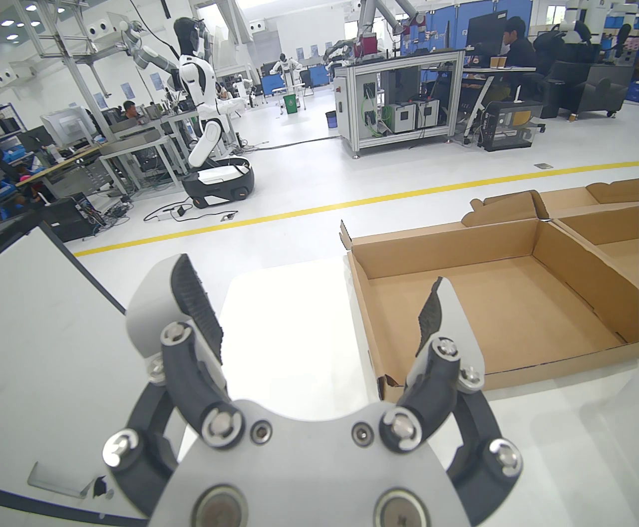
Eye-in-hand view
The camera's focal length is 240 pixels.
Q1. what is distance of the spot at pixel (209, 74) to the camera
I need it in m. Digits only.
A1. 2.010

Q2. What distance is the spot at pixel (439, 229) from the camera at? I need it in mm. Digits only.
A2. 405

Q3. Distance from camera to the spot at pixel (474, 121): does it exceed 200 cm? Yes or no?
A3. Yes.

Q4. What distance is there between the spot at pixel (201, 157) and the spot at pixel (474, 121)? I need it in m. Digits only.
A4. 2.957

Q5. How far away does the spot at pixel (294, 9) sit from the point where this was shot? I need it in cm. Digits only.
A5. 500.1

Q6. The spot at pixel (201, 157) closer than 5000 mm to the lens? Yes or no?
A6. Yes.

